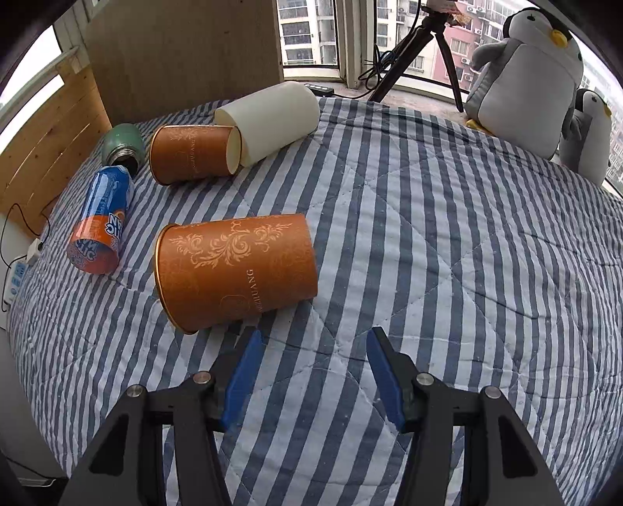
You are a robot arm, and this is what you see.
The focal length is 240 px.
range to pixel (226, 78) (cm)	29.5
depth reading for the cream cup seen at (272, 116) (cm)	19.4
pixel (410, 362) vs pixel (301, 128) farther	pixel (301, 128)
